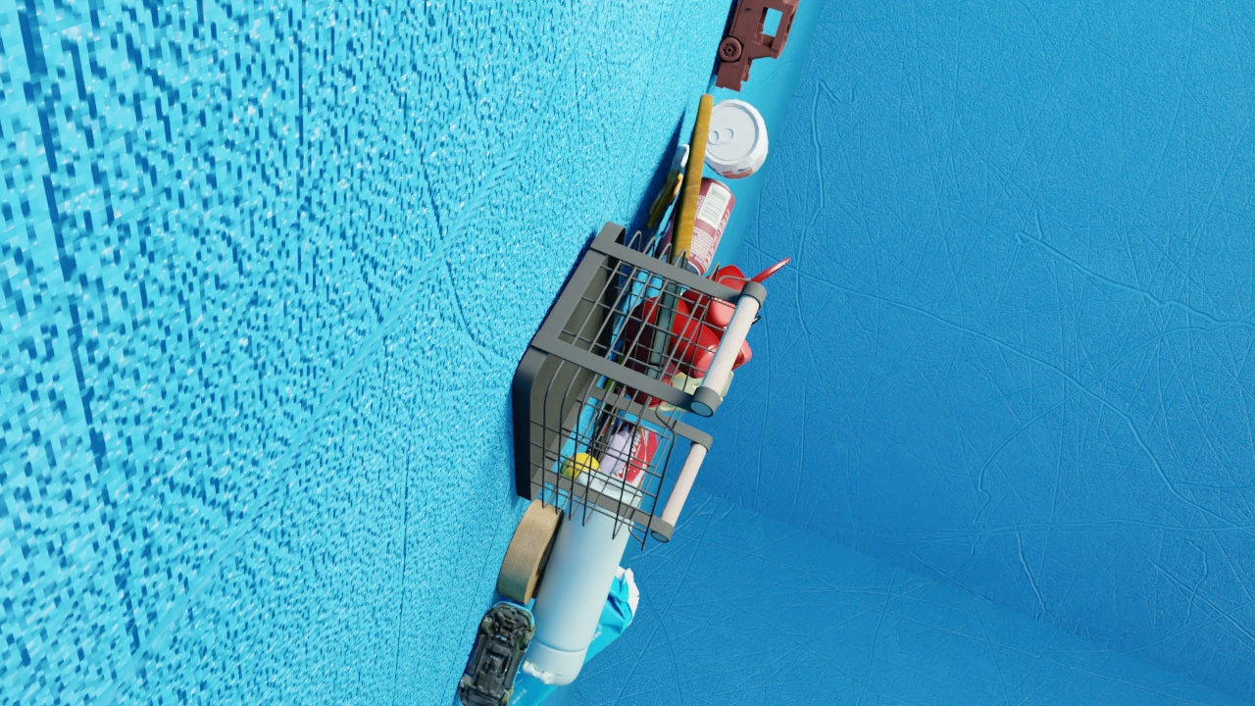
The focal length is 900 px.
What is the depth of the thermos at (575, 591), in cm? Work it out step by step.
Edges: (611, 475), (542, 682)
Actual size across the line of sight ≈ 20.8 cm
Size in the image = √((611 − 542)² + (682 − 475)²) = 218 px
Depth = focal length × actual size / size in the image = 900 × 20.8 / 218 = 85.9 cm
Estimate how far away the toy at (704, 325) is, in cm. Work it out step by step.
Edges: (629, 397), (788, 258)
Actual size across the line of sight ≈ 24.0 cm
Size in the image = √((788 − 629)² + (397 − 258)²) = 211 px
Depth = focal length × actual size / size in the image = 900 × 24.0 / 211 = 102.4 cm
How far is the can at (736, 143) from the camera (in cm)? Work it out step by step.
Edges: (735, 98), (735, 178)
Actual size across the line of sight ≈ 9.1 cm
Size in the image = 178 − 98 = 80 px
Depth = focal length × actual size / size in the image = 900 × 9.1 / 80 = 102.4 cm
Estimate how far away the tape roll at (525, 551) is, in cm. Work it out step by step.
Edges: (547, 504), (510, 599)
Actual size across the line of sight ≈ 9.6 cm
Size in the image = √((547 − 510)² + (599 − 504)²) = 102 px
Depth = focal length × actual size / size in the image = 900 × 9.6 / 102 = 84.7 cm
